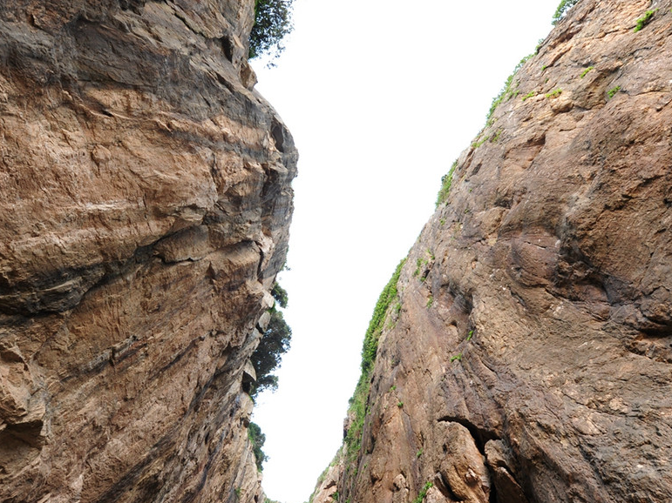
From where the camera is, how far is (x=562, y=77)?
10.6 metres

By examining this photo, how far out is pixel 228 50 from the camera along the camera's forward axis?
10.3 meters

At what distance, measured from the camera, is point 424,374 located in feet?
36.7

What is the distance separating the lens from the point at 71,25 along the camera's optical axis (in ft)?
20.3

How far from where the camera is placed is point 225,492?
14.7m

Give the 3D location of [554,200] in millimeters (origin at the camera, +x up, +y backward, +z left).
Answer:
(1153, -8445, -4868)

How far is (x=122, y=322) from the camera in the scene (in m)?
7.61

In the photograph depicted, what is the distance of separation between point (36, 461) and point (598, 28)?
16236 millimetres

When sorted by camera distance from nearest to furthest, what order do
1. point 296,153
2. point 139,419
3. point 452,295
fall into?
point 139,419 < point 452,295 < point 296,153

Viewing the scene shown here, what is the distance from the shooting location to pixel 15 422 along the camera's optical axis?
567cm

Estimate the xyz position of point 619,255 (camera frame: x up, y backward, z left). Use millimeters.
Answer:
(-58, -6803, -5027)

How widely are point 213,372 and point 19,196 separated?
6932mm

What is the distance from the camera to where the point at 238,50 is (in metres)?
10.9

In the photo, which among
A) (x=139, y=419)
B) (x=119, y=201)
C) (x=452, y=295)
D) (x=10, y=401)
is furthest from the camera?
(x=452, y=295)

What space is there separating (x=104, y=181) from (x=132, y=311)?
111 inches

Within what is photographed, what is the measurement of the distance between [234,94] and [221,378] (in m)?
8.59

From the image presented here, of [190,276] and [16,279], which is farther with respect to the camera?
[190,276]

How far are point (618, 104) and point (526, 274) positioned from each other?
153 inches

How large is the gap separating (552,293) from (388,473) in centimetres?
706

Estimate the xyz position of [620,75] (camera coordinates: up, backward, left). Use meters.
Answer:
(4.00, -8.50, -6.39)

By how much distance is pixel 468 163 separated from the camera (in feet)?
49.9

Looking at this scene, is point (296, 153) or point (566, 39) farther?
point (296, 153)
